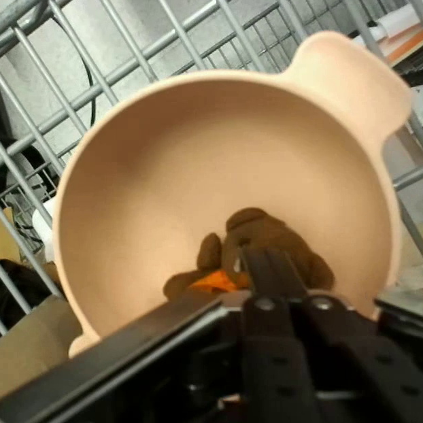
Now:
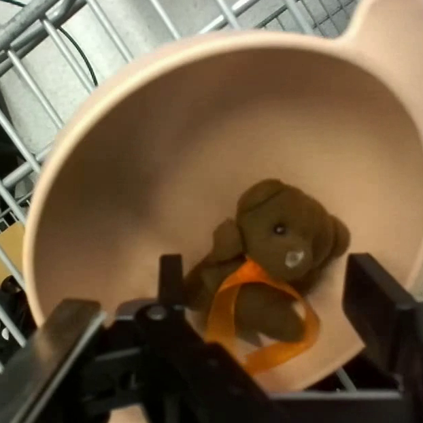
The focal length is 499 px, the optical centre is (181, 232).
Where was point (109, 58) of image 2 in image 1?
[102, 51]
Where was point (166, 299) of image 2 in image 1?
on the gripper
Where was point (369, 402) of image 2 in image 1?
on the gripper
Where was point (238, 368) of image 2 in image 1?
on the gripper
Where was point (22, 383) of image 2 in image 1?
on the gripper
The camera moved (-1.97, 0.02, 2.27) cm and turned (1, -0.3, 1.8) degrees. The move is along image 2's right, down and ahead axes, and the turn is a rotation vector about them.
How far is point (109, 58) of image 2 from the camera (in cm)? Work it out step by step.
Same point in image 1: (102, 51)
Lens distortion: small
With the camera's turn undone = (102, 51) rotated by (-1, 0.3, -1.8) degrees = (100, 63)
Parallax in x = 100 - 109 = -9 px, too small to triangulate
Estimated depth ~ 90.2 cm
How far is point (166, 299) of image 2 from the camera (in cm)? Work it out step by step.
Same point in image 1: it moves with the camera, so can't triangulate
Estimated depth ~ 13.2 cm
